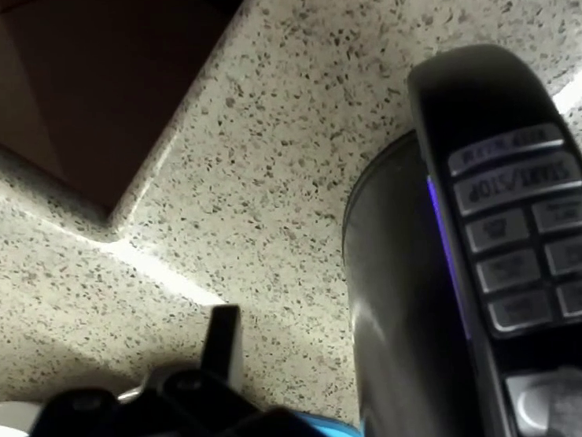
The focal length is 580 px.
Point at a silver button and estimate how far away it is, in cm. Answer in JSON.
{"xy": [510, 270], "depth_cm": 13.8}
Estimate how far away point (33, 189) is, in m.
0.377
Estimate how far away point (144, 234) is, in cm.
38.7
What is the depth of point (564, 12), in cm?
29.6
